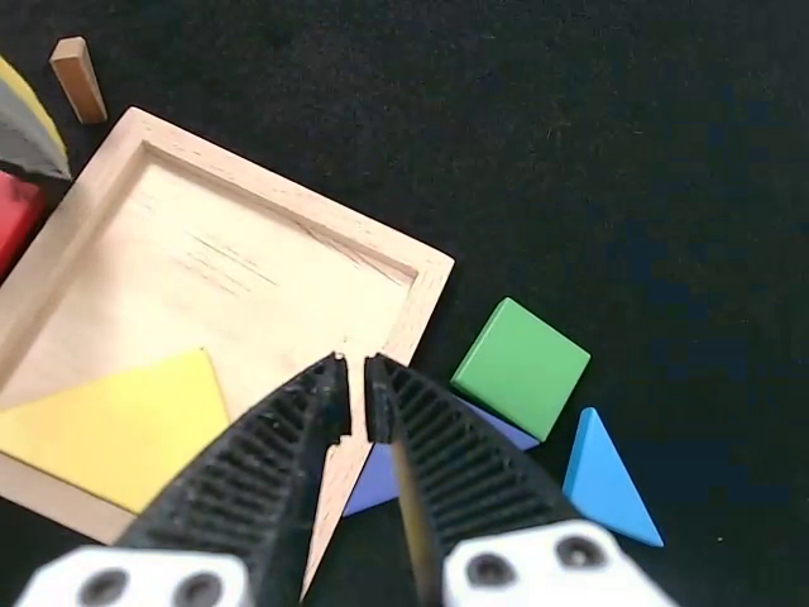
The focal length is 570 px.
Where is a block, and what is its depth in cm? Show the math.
Pixel: (80, 79)
Edges: (63, 38), (89, 124)
Size in pixels = √((89 - 63)² + (124 - 38)²) = 90 px
Real size ≈ 2.9 cm
Distance from the camera = focal length · real size / size in pixels = 570 · 2.9 / 90 = 18.4 cm
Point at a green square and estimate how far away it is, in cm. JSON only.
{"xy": [521, 367], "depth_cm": 19.1}
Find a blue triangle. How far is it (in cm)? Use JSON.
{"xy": [607, 481], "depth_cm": 18.6}
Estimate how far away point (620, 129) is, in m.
0.234
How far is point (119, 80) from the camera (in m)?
0.203
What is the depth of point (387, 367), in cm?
12.8
